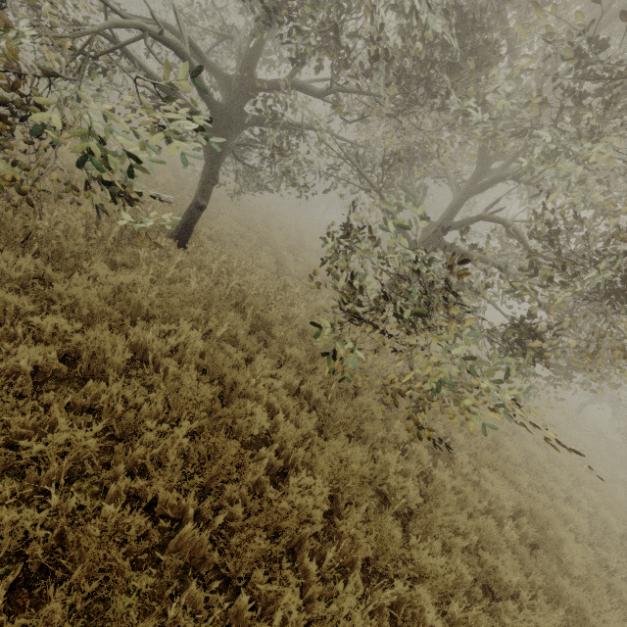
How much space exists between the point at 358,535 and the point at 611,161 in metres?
4.86

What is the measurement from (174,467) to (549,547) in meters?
6.75

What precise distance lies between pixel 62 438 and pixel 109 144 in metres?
15.0

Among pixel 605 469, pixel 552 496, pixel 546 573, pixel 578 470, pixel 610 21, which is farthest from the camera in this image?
pixel 605 469

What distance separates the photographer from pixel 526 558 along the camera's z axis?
510 centimetres

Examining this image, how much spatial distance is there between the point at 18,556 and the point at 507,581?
5.70 metres

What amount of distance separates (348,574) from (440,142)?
6.74 meters

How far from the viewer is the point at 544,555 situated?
17.9 feet

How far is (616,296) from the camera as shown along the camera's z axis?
4.17 metres

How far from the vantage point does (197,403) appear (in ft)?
13.8

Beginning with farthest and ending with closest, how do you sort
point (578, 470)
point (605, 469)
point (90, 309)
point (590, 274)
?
point (605, 469)
point (578, 470)
point (90, 309)
point (590, 274)

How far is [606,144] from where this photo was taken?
395 cm

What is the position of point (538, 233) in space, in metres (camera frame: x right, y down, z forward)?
(3.40, -1.21, 4.74)

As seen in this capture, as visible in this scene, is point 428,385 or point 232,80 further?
point 232,80

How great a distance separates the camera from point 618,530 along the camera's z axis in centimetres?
723

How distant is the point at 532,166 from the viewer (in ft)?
15.3

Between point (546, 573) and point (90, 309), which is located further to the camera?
point (546, 573)

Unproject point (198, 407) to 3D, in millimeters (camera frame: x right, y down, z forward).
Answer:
(-1502, 1221, 4090)

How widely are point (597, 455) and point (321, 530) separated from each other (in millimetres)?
14116

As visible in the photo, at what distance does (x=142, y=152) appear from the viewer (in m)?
15.0

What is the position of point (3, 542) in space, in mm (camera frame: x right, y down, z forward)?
(-2308, 1703, 2334)

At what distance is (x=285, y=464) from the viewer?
4.35 metres

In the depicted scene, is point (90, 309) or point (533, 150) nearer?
point (90, 309)
